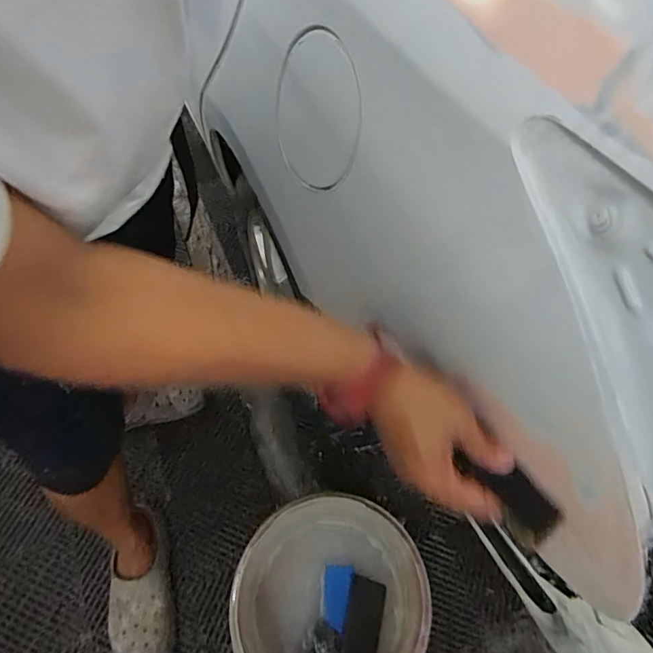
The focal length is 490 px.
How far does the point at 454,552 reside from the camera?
1097 millimetres

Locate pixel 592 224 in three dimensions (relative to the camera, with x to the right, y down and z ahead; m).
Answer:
(0.175, -0.067, 0.311)

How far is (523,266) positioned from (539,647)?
992 mm

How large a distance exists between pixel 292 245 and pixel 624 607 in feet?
1.600

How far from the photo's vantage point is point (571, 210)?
31.8 cm

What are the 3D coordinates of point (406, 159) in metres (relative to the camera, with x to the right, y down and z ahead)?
(0.072, -0.151, 0.430)

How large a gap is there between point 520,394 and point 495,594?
33.75 inches

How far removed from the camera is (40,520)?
1.114 m

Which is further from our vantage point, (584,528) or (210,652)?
(210,652)

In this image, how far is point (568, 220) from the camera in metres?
0.320

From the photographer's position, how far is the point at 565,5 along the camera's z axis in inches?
11.68

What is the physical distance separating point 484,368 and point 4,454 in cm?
117.3

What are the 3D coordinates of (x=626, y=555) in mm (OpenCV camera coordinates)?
(218, 165, 356)

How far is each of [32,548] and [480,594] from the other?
0.939 meters

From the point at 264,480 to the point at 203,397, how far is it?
24.6cm

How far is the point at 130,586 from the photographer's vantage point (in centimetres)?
98.4

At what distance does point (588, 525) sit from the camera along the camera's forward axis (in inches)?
14.75

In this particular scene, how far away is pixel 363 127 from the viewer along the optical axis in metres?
0.460

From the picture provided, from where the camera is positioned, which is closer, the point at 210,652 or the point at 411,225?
the point at 411,225

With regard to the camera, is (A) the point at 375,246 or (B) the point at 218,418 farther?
(B) the point at 218,418

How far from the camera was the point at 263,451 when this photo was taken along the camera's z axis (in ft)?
3.995

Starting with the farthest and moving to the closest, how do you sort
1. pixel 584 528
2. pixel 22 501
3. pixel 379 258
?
pixel 22 501 > pixel 379 258 > pixel 584 528

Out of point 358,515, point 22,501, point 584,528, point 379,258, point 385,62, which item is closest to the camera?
point 584,528
